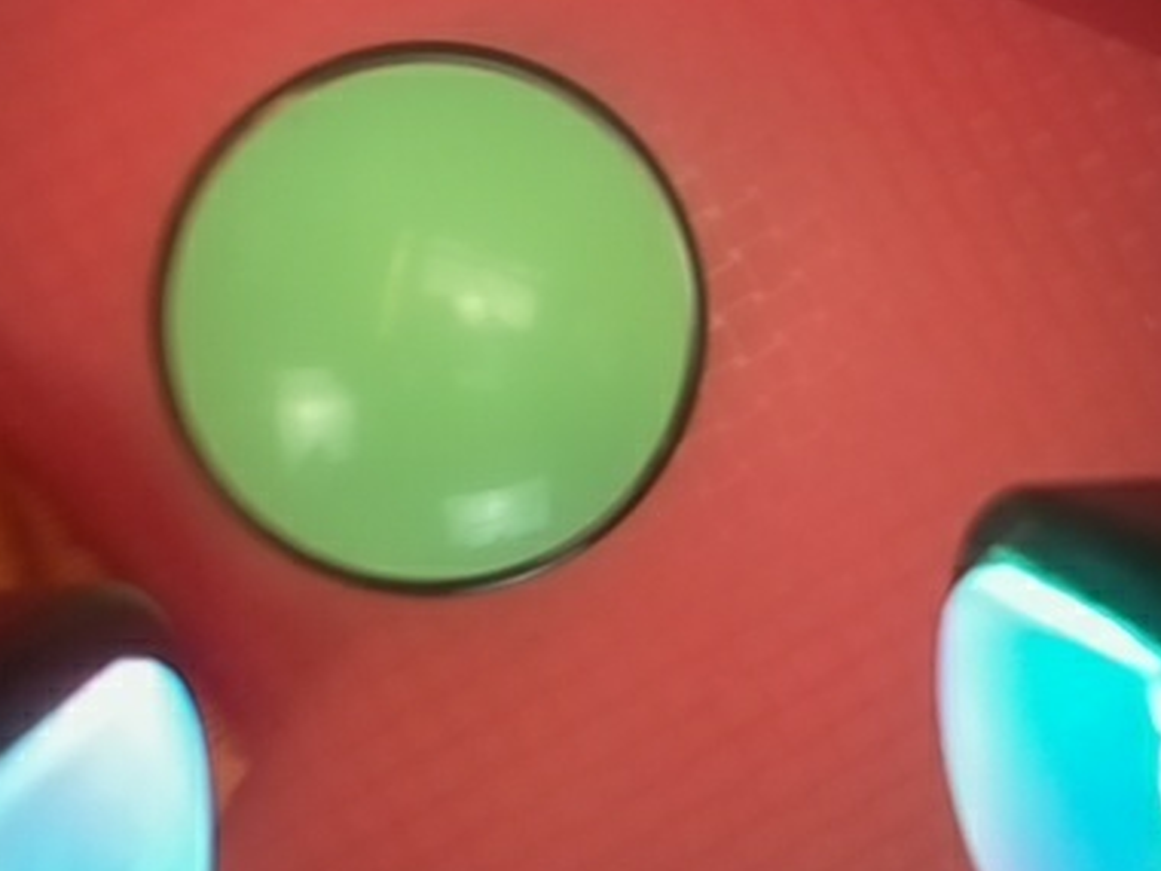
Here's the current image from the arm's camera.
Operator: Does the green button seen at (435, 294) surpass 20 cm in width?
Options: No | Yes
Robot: No
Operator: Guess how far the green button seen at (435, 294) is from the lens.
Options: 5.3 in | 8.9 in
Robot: 5.3 in
